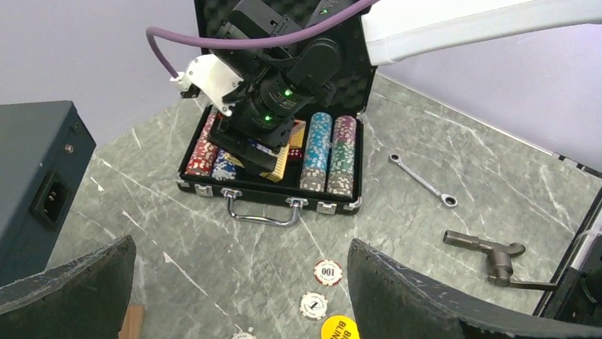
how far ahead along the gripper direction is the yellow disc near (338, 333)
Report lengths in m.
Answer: 0.080m
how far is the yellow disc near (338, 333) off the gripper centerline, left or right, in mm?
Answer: 111mm to the right
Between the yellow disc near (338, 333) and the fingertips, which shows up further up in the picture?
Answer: the fingertips
